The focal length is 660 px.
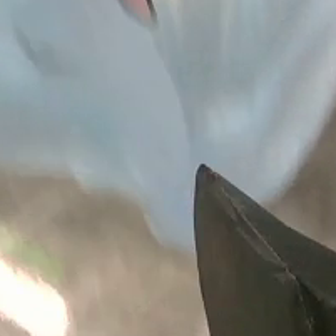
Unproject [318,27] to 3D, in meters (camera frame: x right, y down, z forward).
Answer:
(0.072, -0.069, 0.326)

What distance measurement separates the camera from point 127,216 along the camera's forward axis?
362 mm

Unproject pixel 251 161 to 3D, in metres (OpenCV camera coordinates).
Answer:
(0.039, -0.004, 0.324)

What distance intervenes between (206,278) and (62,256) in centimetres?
24.1

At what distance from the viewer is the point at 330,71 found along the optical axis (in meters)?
0.326

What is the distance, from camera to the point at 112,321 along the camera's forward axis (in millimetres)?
359

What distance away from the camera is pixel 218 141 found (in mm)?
325

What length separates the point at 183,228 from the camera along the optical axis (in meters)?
0.342

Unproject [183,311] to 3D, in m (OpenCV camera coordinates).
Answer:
(0.007, 0.074, 0.356)

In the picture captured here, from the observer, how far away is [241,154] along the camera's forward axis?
1.063 feet

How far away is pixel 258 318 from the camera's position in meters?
0.097

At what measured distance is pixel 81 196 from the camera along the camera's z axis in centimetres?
36.5

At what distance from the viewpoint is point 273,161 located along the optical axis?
32.5cm
